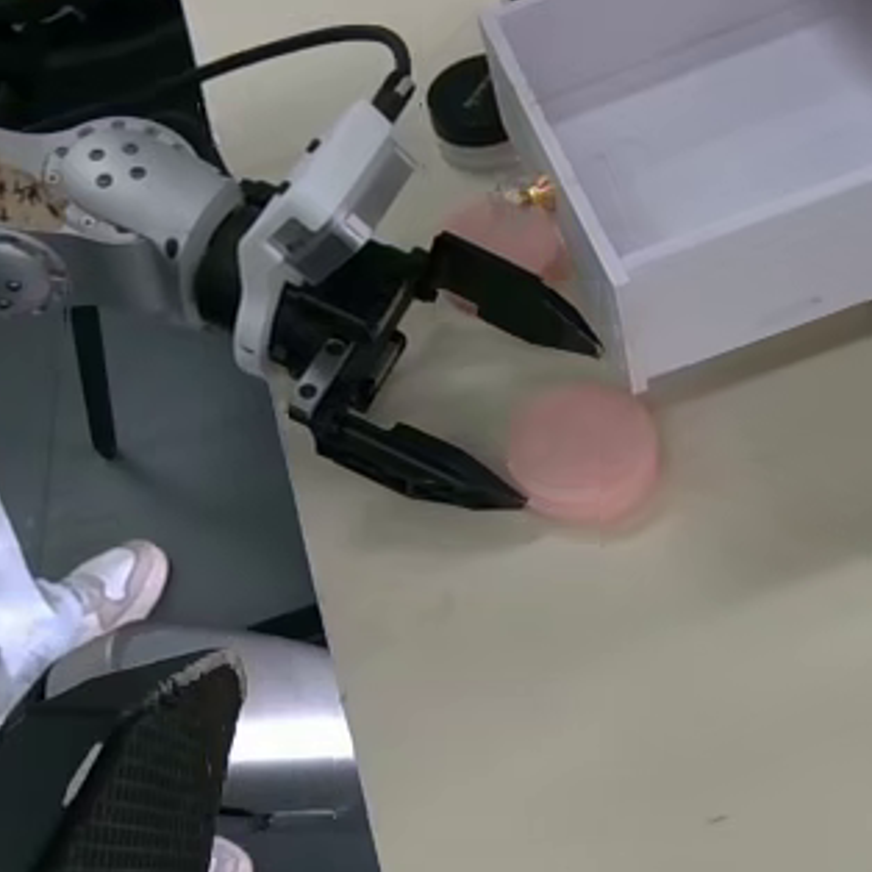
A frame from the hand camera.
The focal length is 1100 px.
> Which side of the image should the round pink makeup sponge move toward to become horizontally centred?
left
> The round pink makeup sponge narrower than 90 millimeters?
yes
